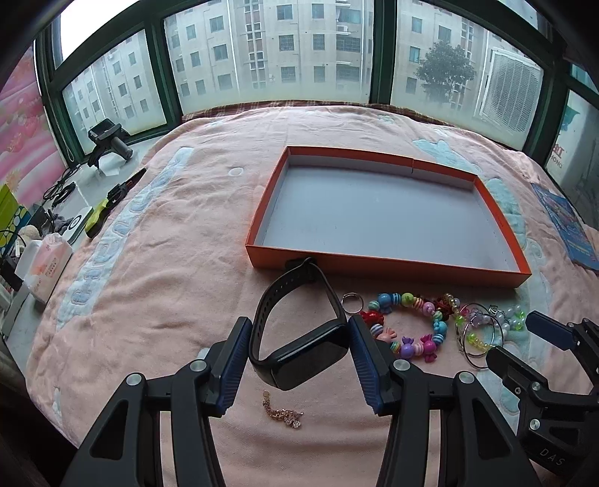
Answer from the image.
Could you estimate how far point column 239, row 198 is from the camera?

10.7 in

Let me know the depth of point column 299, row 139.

14.8 in

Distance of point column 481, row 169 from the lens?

13.2 in

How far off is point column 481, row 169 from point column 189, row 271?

21.0 in

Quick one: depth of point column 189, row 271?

8.2 in

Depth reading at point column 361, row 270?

7.4 in

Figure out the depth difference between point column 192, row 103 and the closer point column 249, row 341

16.3 in

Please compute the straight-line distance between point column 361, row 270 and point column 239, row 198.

6.9 in

